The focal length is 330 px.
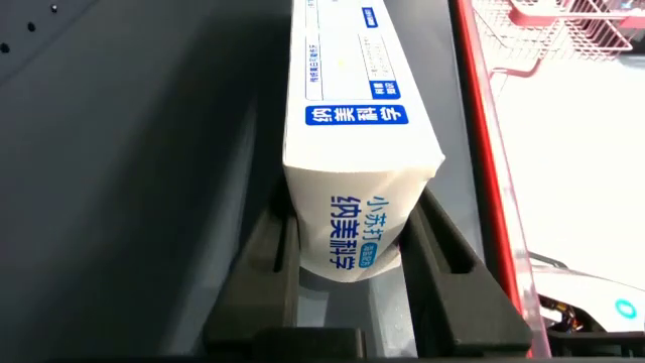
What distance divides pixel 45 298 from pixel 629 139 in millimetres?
1979

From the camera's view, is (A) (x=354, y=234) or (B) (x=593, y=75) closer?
(A) (x=354, y=234)

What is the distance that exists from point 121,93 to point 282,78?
109mm

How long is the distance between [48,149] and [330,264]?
195mm

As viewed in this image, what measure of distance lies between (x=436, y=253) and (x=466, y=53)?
21.3cm

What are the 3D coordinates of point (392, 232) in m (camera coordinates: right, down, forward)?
(0.020, 0.013, 0.098)

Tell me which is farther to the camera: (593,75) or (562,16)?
(593,75)

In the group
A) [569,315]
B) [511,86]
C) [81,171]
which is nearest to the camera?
[81,171]

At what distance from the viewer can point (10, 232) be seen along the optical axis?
0.167 metres

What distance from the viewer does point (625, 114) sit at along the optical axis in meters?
1.552

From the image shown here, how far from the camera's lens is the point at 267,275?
0.077 meters

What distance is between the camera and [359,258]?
0.109m

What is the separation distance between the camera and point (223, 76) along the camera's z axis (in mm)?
229

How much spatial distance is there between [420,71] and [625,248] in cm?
138.2

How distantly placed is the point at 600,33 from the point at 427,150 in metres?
0.933

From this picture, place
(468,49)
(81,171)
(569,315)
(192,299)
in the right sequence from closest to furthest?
(192,299)
(81,171)
(468,49)
(569,315)

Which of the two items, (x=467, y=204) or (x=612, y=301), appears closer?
(x=467, y=204)

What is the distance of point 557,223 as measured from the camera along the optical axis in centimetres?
119.5

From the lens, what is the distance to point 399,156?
0.081m

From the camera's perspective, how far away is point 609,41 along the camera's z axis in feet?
2.438

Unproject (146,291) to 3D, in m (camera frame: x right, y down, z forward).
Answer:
(-0.080, 0.046, 0.146)

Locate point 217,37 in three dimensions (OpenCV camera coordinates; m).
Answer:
(-0.086, -0.119, 0.258)

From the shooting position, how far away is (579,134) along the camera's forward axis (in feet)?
4.750
